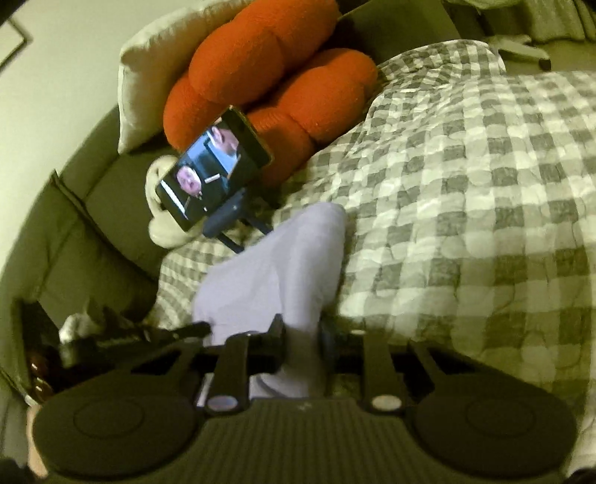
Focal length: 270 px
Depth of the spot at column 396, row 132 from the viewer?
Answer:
Close to 10.0 in.
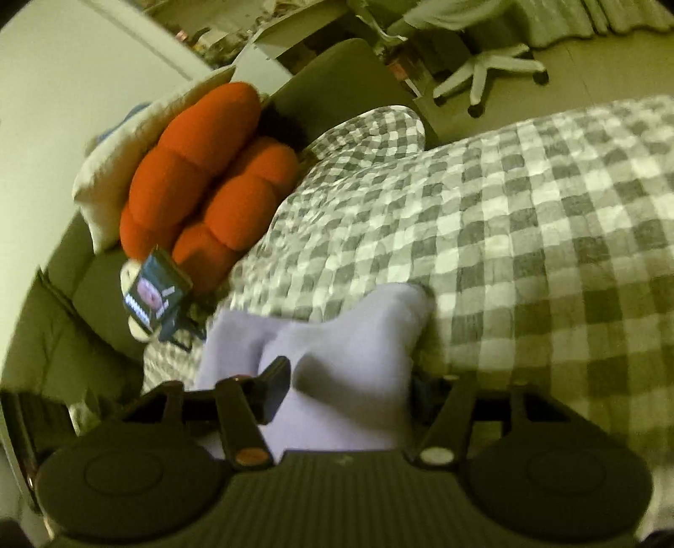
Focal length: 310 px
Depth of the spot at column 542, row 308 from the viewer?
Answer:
Close to 4.9 in.
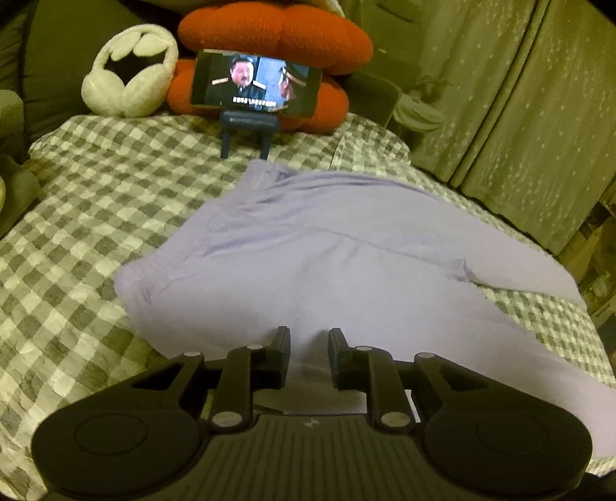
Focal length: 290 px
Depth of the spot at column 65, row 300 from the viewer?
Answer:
Close to 5.7 in.
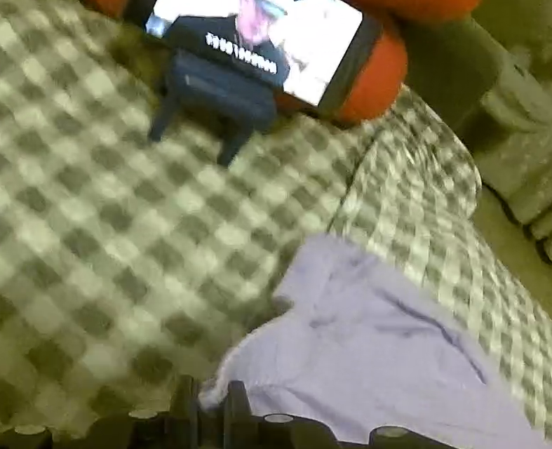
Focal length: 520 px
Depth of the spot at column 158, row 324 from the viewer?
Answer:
Close to 9.9 in.
